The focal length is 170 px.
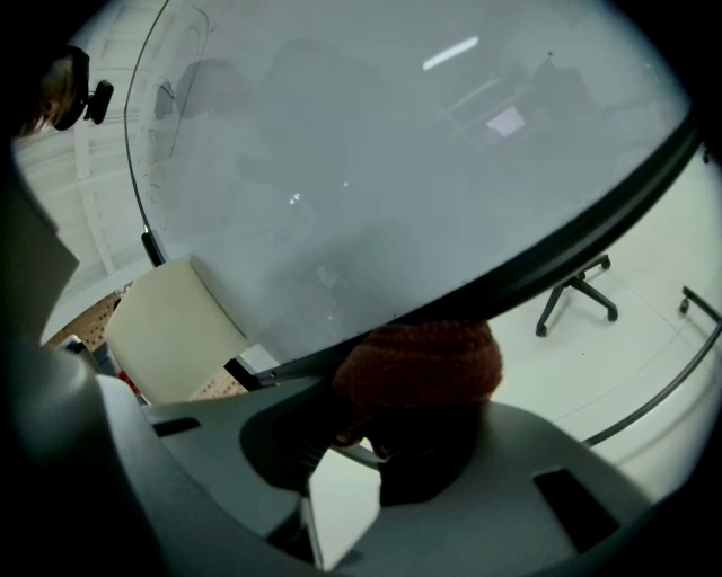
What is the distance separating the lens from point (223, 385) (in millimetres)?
1492

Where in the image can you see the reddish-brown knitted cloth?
(417, 362)
